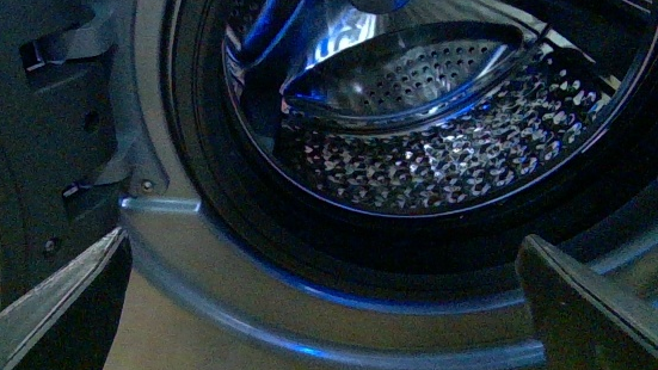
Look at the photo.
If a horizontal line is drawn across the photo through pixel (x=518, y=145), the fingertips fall below it.
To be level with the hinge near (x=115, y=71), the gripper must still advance 19.3 centimetres.
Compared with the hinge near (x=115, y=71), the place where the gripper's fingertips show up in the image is lower.
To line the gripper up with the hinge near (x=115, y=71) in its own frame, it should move 10.5 centimetres to the left and 2.9 centimetres down.
